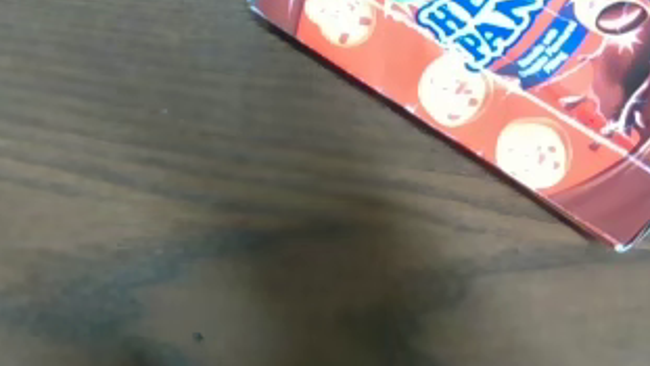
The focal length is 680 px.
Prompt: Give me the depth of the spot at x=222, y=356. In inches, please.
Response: The depth is 7.7 inches.

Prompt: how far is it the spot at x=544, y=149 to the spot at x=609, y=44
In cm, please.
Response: Approximately 3.6 centimeters.

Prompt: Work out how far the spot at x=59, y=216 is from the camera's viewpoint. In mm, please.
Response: About 207 millimeters from the camera.

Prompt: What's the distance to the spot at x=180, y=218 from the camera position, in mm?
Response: That's 212 millimeters.

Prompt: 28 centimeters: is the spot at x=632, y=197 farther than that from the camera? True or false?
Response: False

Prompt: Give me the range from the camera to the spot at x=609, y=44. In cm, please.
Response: Depth: 21.1 centimeters.

